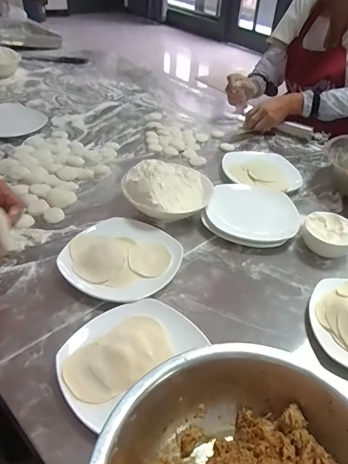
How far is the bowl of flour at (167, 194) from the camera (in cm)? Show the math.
Edges: (121, 189), (213, 189)
True size ≈ 17.5 cm
Apparent size = 213 - 121 = 92 px
Focal length ≈ 380 px
Depth = focal length · true size / apparent size = 380 · 17.5 / 92 = 72.3 cm
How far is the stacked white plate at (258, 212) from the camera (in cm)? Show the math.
Edges: (207, 204), (299, 230)
True size ≈ 18.6 cm
Apparent size = √((299 - 207)² + (230 - 204)²) = 96 px
Depth = focal length · true size / apparent size = 380 · 18.6 / 96 = 73.6 cm
